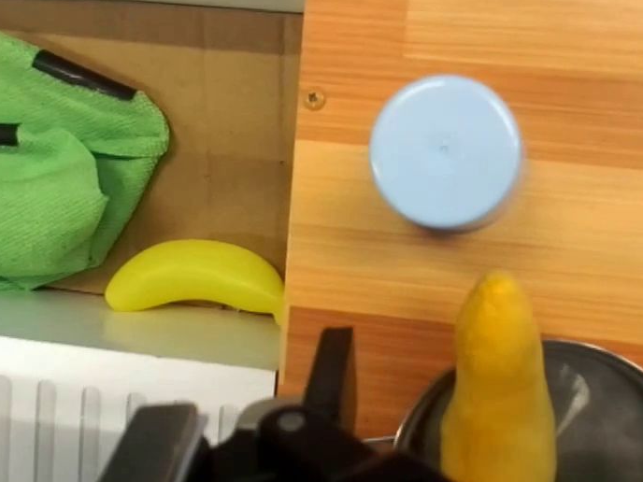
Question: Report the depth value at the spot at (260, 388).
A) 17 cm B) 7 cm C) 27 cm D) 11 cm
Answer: C)

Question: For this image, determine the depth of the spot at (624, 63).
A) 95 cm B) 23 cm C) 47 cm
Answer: B)

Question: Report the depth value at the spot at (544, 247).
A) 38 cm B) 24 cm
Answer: B)

